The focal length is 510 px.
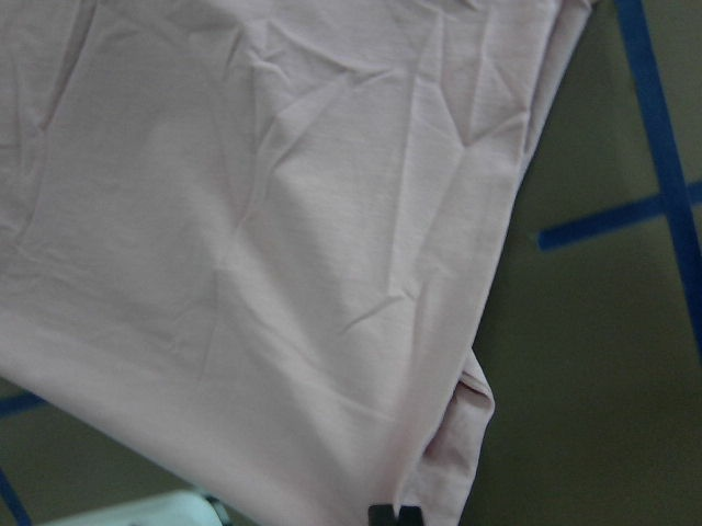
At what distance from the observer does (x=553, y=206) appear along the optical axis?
0.733ft

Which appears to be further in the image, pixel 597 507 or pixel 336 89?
pixel 597 507

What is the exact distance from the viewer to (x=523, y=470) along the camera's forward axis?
255 mm

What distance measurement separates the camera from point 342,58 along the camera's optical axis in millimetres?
221

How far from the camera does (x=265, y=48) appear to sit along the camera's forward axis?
0.223 meters

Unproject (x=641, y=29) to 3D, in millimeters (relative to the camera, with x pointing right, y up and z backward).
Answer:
(116, 94, -203)

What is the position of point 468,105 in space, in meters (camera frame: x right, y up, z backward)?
(0.050, 0.067, -0.218)

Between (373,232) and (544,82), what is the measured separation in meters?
0.096

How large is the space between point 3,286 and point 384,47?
0.228 metres

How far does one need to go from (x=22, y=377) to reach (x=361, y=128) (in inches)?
8.31

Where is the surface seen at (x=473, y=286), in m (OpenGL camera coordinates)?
(0.054, -0.011, -0.227)

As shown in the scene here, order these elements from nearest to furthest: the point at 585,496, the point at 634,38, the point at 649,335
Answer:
the point at 634,38 → the point at 649,335 → the point at 585,496

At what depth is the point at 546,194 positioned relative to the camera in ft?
0.730

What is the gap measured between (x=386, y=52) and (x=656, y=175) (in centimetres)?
12.6

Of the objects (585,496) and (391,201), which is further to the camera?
(585,496)

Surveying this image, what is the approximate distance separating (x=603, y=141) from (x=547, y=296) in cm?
7.1

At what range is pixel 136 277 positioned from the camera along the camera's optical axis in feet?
0.836

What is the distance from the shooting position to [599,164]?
0.712 feet

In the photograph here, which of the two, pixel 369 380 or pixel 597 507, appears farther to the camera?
pixel 597 507

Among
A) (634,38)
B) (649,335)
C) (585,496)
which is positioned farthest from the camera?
(585,496)

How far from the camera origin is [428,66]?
0.217m

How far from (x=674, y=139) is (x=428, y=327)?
5.11 inches

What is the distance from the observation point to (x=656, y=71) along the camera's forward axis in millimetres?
206
